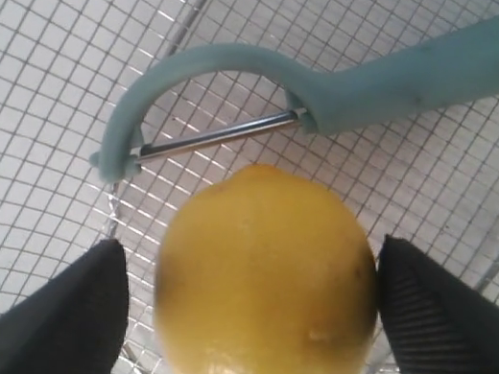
### Is the teal peeler at <403, 81>'s center x pixel coordinate less than the lemon at <267, 283>'s?
no

### If I rotate the picture 90 degrees clockwise, is the gripper below or above the teal peeler at <403, 81>?
above

